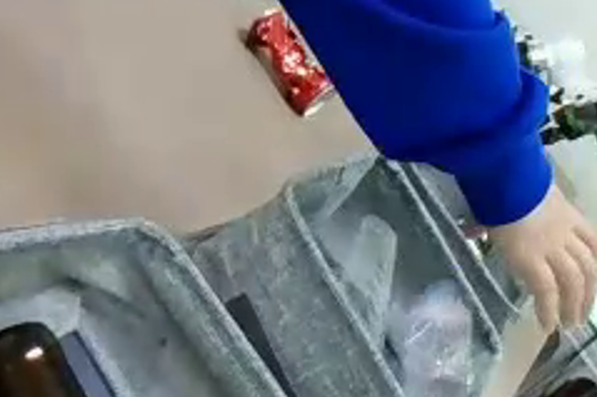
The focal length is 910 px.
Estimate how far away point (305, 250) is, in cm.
55.6
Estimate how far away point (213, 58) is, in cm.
93.0
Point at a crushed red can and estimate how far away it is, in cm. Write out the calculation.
Location: (296, 86)
Opposite edges: (258, 18), (319, 106)
Apparent size = √((319 - 258)² + (106 - 18)²) = 107 px
True size ≈ 12.5 cm
Distance = focal length × true size / apparent size = 910 × 12.5 / 107 = 106.3 cm
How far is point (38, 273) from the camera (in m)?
0.482
